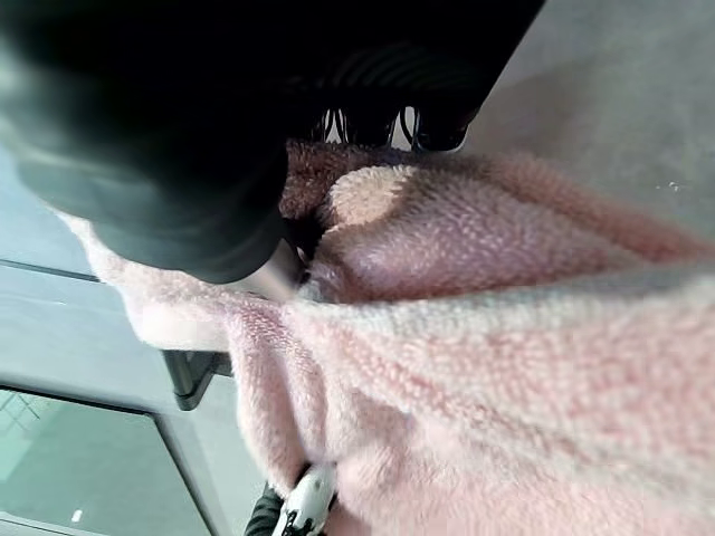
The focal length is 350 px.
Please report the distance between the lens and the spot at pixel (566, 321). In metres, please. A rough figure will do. I'd say 0.10 m.
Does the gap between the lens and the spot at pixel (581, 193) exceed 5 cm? Yep.
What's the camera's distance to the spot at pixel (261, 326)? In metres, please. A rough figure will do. That's 0.11 m.
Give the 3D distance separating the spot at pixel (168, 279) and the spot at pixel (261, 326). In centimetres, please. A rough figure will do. ~3 cm
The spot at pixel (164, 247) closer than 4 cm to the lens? Nope.
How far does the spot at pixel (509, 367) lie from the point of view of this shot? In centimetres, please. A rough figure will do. About 11 cm.
